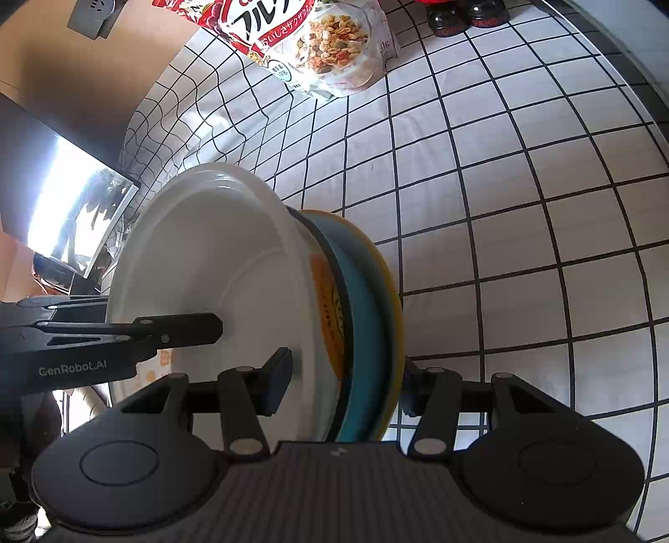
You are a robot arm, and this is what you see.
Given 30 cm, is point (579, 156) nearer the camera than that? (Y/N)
Y

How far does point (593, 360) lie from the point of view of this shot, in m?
~0.115 m

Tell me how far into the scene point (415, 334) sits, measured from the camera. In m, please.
~0.187 m

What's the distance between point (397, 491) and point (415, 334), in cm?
~14.8 cm

